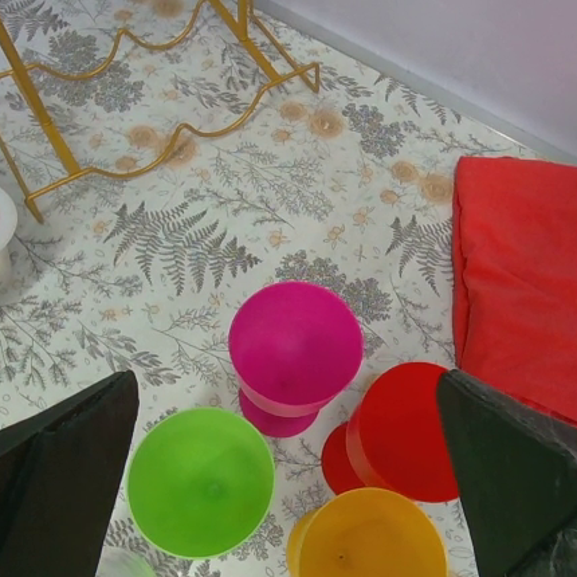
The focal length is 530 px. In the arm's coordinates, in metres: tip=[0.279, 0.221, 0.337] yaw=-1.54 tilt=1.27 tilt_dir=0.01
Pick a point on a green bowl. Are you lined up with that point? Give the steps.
Green bowl: at (200, 475)
Where the gripper would land if it went straight down: (272, 456)
Gap right in the picture ≈ -0.046 m
Gap up in the picture ≈ -0.006 m
Picture right, in the arm's axes = (cos(yaw), sin(yaw)) = (cos(-1.54), sin(-1.54)) = (0.031, -1.000)
Picture up, in the arm's axes = (-sin(yaw), cos(yaw)) = (1.000, 0.031)
Move = gap right × picture right + gap up × picture up = -0.046 × (0.031, -1.000) + (-0.006) × (1.000, 0.031) = (-0.007, 0.046) m
New position = tip + move = (0.279, 0.221) + (-0.007, 0.046) = (0.272, 0.267) m
Length of the move = √((-0.007)² + 0.046²) = 0.047 m
Lined up (within 0.02 m)? 0.047 ≥ 0.02, so no
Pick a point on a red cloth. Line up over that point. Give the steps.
Red cloth: at (558, 328)
Where the gripper would land if it went straight down: (272, 456)
Gap right in the picture ≈ 0.267 m
Gap up in the picture ≈ 0.134 m
Picture right, in the arm's axes = (cos(yaw), sin(yaw)) = (cos(-1.54), sin(-1.54)) = (0.031, -1.000)
Picture up, in the arm's axes = (-sin(yaw), cos(yaw)) = (1.000, 0.031)
Move = gap right × picture right + gap up × picture up = 0.267 × (0.031, -1.000) + 0.134 × (1.000, 0.031) = (0.142, -0.263) m
New position = tip + move = (0.279, 0.221) + (0.142, -0.263) = (0.421, -0.042) m
Length of the move = √(0.142² + (-0.263)²) = 0.299 m
Lined up to begin with (within 0.02 m)? 0.299 ≥ 0.02, so no
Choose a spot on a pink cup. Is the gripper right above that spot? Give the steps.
Pink cup: at (295, 338)
Where the gripper would land if it went straight down: (272, 456)
Gap right in the picture ≈ 0.018 m
Gap up in the picture ≈ 0.094 m
Picture right, in the arm's axes = (cos(yaw), sin(yaw)) = (cos(-1.54), sin(-1.54)) = (0.031, -1.000)
Picture up, in the arm's axes = (-sin(yaw), cos(yaw)) = (1.000, 0.031)
Move = gap right × picture right + gap up × picture up = 0.018 × (0.031, -1.000) + 0.094 × (1.000, 0.031) = (0.095, -0.015) m
New position = tip + move = (0.279, 0.221) + (0.095, -0.015) = (0.374, 0.206) m
Length of the move = √(0.095² + (-0.015)²) = 0.096 m
Lined up (within 0.02 m)? 0.096 ≥ 0.02, so no
